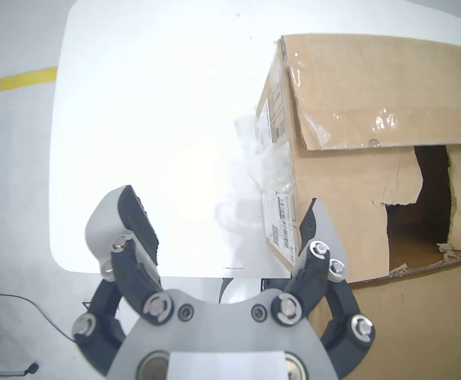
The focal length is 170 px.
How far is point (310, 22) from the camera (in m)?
0.315
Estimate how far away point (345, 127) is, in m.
0.144
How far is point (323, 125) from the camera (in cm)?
14.3
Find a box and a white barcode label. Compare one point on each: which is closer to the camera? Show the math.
Box: pixel (365, 114), depth ~ 14.7 cm
White barcode label: pixel (279, 231), depth ~ 21.4 cm
Compare the depths: 14.7 < 21.4
Closer: box
